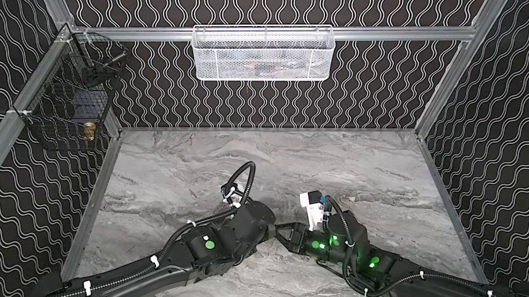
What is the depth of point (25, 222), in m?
0.78
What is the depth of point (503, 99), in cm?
84.3
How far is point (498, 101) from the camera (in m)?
0.87
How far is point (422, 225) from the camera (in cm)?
97.7
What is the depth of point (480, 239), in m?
0.94
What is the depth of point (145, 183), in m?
1.07
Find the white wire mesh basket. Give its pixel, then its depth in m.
(290, 56), 0.962 m
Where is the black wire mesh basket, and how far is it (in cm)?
(68, 109), 94.8 cm
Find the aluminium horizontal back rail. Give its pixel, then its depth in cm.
(77, 34), 92.7 cm
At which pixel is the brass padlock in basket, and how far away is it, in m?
(89, 127), 0.821 m
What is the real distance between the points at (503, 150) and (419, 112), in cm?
36.3
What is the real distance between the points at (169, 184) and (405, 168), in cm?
81.5
